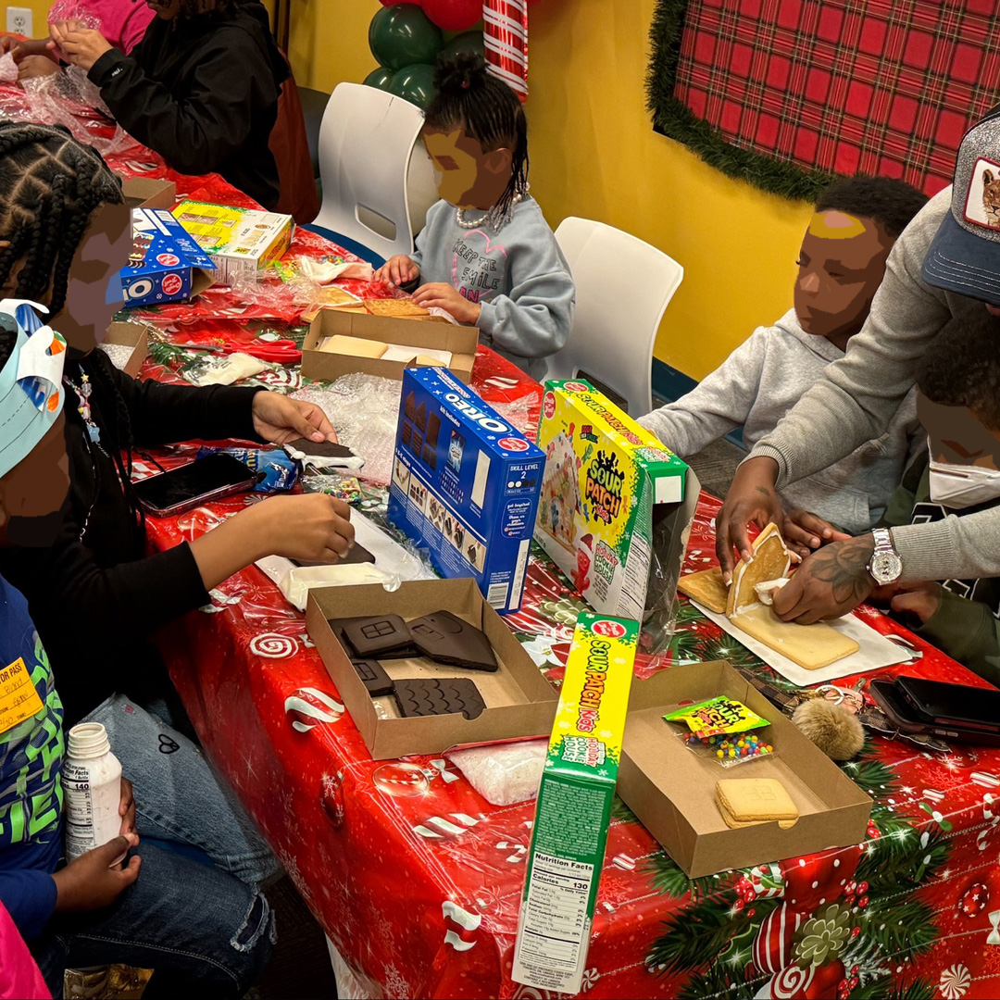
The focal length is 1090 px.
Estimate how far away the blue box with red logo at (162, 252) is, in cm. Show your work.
Opposite edges: (165, 210), (165, 303)
Actual span: about 20.1 cm
Apparent span = 303 - 210 = 93 px
Distance = focal length * actual span / apparent span = 1090 * 20.1 / 93 = 235.6 cm
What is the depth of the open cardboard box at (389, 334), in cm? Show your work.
Opposite edges: (303, 343), (477, 348)
Actual span: about 35.9 cm
Apparent span = sqrt((477 - 303)^2 + (348 - 343)^2) = 174 px
Distance = focal length * actual span / apparent span = 1090 * 35.9 / 174 = 224.9 cm
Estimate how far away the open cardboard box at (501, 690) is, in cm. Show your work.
Opposite edges: (309, 595), (548, 735)
Actual span: about 33.4 cm
Apparent span = sqrt((548 - 309)^2 + (735 - 595)^2) = 277 px
Distance = focal length * actual span / apparent span = 1090 * 33.4 / 277 = 131.4 cm
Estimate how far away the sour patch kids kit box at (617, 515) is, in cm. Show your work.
Opposite edges: (548, 382), (663, 650)
Actual span: about 38.6 cm
Apparent span = sqrt((663 - 548)^2 + (650 - 382)^2) = 292 px
Distance = focal length * actual span / apparent span = 1090 * 38.6 / 292 = 144.1 cm
